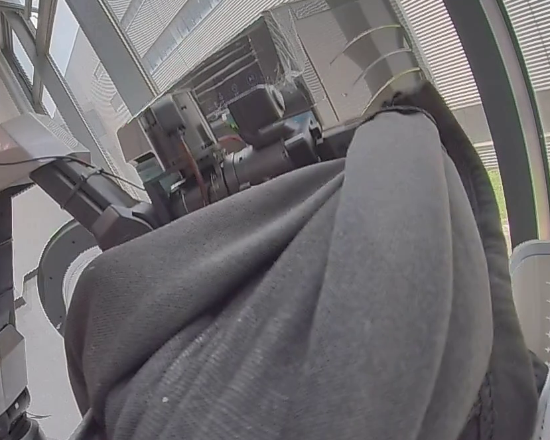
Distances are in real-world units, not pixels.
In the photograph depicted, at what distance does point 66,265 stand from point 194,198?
0.700m

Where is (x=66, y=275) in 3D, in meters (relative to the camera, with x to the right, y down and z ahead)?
(-0.532, 0.155, 0.780)

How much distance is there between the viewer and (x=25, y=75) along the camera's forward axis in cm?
332.6

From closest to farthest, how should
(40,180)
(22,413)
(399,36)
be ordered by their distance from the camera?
1. (40,180)
2. (22,413)
3. (399,36)

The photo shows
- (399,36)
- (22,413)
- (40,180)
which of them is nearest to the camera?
(40,180)

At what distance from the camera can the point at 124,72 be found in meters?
1.604

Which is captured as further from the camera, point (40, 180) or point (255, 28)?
point (255, 28)

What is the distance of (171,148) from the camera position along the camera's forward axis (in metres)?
0.264

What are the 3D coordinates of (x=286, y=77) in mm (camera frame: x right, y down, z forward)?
(20, -168, 406)

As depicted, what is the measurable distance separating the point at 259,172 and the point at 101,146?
322.9cm

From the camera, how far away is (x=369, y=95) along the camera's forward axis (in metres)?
0.505

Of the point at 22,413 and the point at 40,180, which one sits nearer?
the point at 40,180

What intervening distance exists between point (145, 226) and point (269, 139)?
11.7 centimetres

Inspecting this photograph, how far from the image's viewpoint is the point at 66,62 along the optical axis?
262.4 cm

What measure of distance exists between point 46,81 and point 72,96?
1.119 feet

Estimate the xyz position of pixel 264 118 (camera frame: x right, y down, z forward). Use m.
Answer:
(-0.006, -0.074, 0.255)

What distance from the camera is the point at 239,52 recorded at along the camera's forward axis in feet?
1.424

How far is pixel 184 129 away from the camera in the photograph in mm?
264

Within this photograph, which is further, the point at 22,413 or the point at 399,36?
the point at 399,36

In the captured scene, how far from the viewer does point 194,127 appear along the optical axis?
0.269 meters

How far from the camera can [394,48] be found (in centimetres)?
58.0

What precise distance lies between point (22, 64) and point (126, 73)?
2902 millimetres

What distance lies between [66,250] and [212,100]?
22.38 inches
